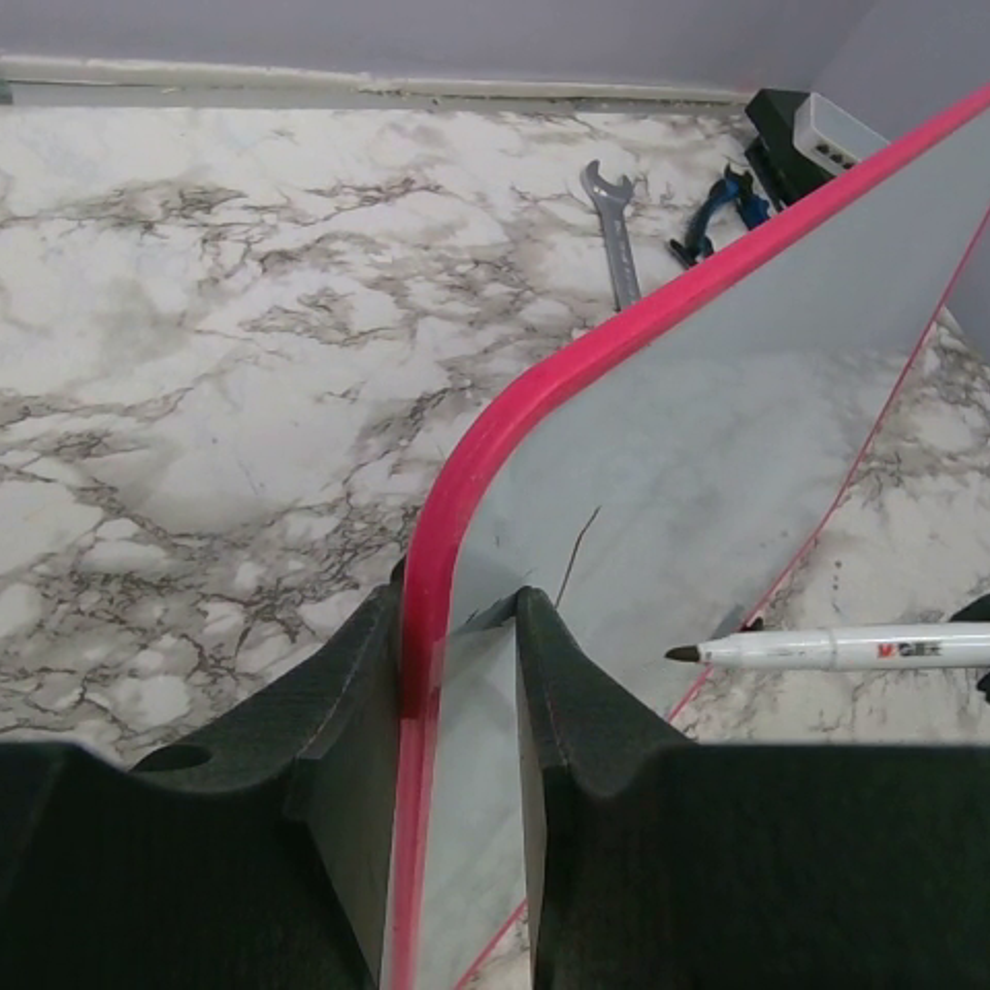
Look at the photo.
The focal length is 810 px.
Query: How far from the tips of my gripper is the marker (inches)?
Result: 4.2
